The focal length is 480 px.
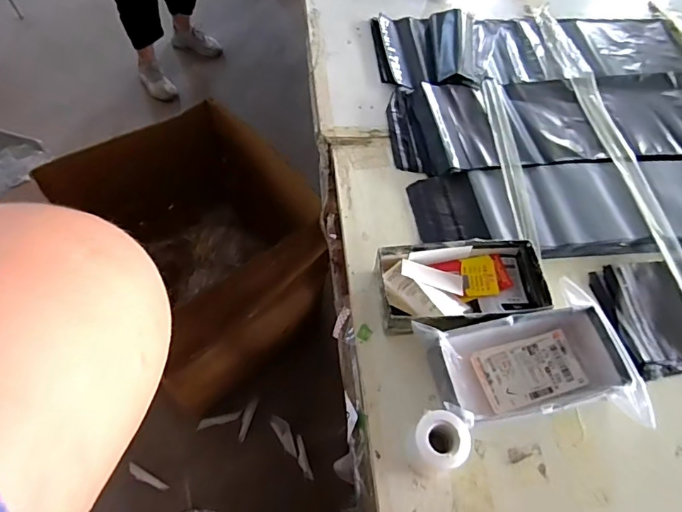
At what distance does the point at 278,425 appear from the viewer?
1.362m

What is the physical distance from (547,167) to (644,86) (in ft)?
0.943

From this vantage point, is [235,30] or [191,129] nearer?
[191,129]

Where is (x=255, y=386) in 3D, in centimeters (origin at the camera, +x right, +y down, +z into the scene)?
(-24.8, 38.0, 139.7)

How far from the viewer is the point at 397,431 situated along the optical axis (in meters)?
0.576

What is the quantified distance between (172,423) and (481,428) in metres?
1.035

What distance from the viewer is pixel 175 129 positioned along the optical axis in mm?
1232

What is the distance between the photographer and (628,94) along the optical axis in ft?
2.840

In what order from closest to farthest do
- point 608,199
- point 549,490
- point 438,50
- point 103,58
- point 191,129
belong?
point 549,490 < point 608,199 < point 438,50 < point 191,129 < point 103,58

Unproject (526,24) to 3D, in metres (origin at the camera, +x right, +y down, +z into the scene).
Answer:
(0.373, -0.467, 0.969)

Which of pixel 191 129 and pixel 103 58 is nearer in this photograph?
pixel 191 129

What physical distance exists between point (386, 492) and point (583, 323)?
330mm

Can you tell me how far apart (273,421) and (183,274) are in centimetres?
53.9

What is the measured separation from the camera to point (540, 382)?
0.610 m

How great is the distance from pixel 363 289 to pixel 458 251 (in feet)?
0.461

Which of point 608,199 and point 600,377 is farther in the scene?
point 608,199

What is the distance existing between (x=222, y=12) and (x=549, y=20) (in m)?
1.737

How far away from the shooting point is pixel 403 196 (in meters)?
0.759

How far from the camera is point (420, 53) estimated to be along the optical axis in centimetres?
89.5

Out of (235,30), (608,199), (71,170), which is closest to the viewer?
(608,199)

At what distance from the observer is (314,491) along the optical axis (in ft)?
4.231

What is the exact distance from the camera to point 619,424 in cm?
58.8

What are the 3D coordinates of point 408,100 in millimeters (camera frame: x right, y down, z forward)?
(119, -273, 846)
